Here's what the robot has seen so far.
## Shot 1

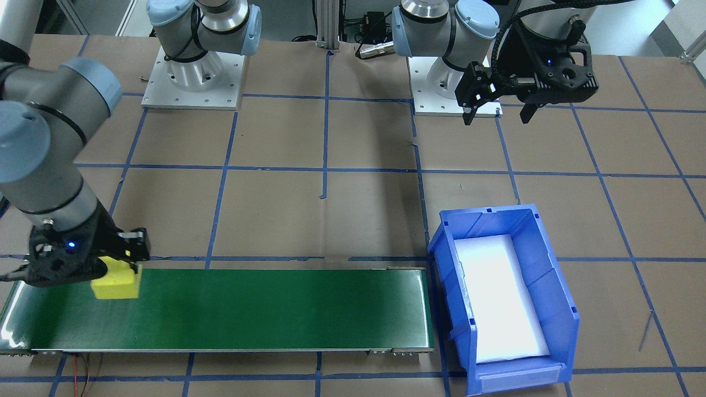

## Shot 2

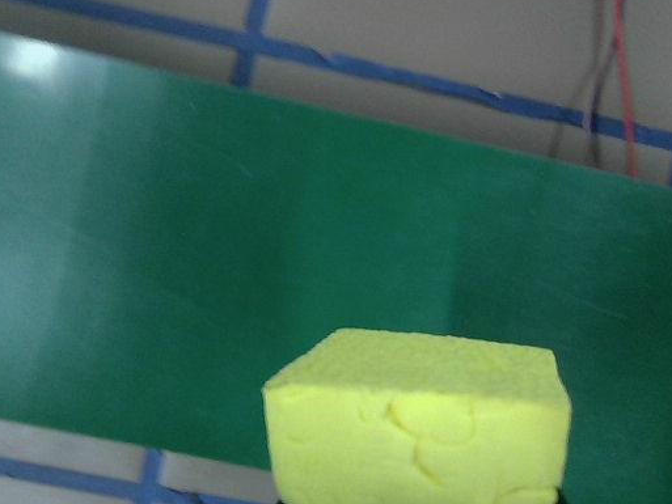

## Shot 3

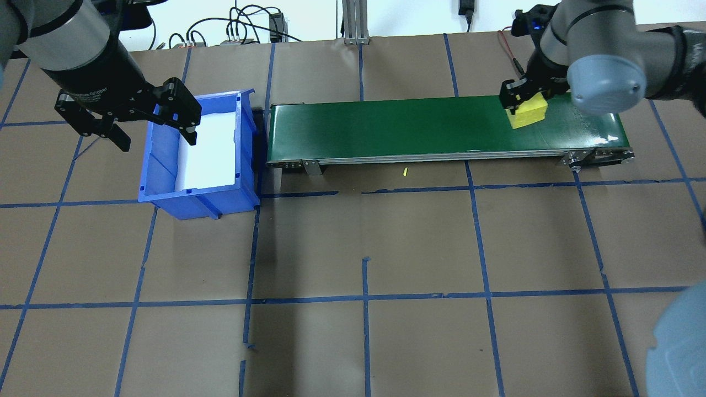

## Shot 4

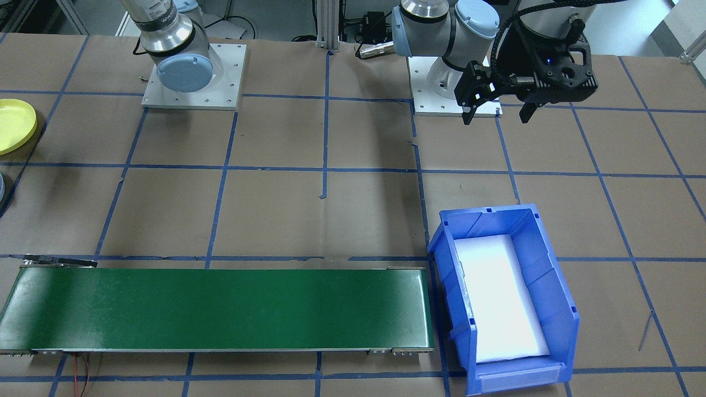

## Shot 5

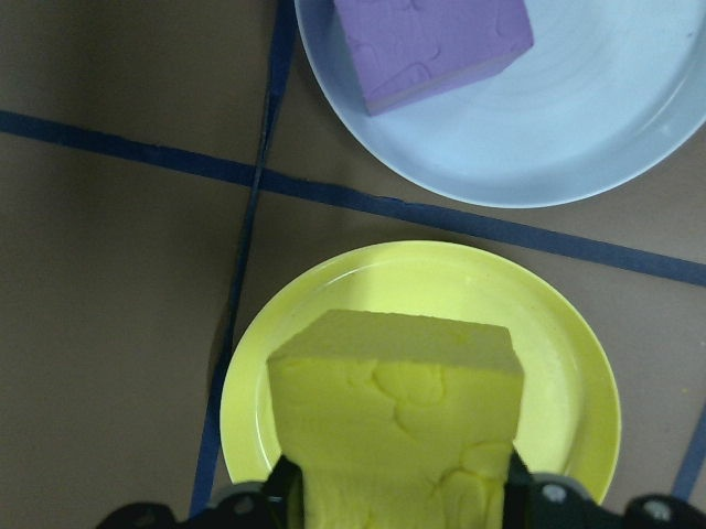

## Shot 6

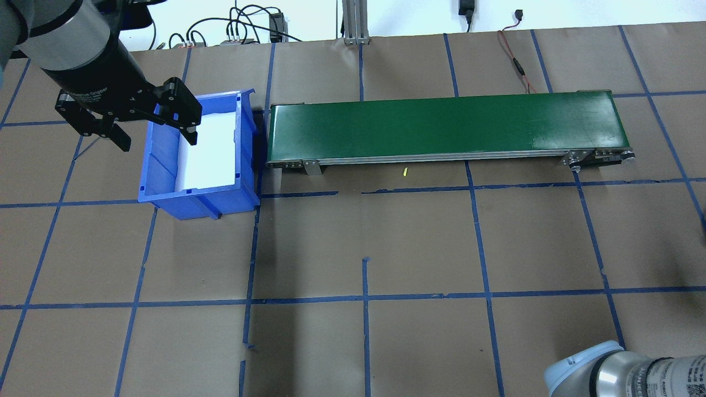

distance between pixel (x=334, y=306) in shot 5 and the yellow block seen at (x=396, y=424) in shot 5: 139 mm
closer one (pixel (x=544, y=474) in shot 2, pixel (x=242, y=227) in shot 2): Pixel (x=544, y=474) in shot 2
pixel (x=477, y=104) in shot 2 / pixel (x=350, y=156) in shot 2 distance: 101 mm
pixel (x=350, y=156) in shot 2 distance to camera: 239 mm
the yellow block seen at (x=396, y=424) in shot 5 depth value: 119 mm
